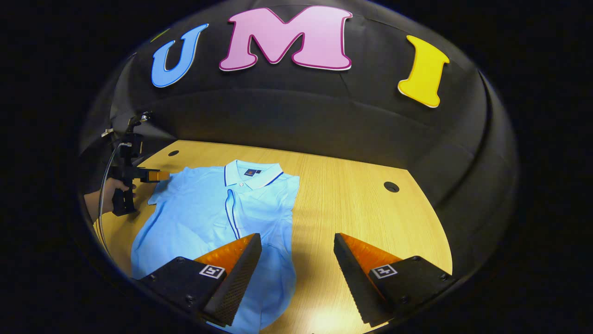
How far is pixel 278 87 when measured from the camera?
353mm

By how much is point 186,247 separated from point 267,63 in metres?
0.523

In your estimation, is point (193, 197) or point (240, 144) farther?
point (240, 144)

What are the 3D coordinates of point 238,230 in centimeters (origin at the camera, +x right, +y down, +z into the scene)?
(-10.9, 12.6, 24.2)

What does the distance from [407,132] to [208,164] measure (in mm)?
681

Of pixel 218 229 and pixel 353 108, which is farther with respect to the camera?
pixel 353 108

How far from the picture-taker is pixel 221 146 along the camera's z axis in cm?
55.0

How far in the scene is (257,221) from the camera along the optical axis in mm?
270

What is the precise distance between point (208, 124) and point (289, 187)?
0.433 metres

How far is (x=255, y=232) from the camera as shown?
244 mm

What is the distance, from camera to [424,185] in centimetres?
44.9

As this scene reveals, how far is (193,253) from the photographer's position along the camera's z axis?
7.08 inches

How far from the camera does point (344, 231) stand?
0.267m

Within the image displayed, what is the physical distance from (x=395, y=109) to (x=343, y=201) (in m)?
0.341

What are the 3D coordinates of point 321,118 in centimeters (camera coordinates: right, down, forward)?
(7.3, -17.5, 41.4)

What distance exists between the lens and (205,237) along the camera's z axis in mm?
219

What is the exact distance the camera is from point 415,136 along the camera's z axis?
0.377 meters

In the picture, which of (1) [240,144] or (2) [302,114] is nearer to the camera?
(2) [302,114]

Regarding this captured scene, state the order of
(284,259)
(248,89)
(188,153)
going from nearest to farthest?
(284,259) < (248,89) < (188,153)

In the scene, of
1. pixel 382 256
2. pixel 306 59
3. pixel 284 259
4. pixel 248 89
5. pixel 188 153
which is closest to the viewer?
pixel 382 256

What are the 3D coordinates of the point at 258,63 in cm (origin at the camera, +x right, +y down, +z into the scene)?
(-10.7, -33.2, 29.5)

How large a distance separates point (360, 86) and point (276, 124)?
289 millimetres

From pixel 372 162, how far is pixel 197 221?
58.0 cm
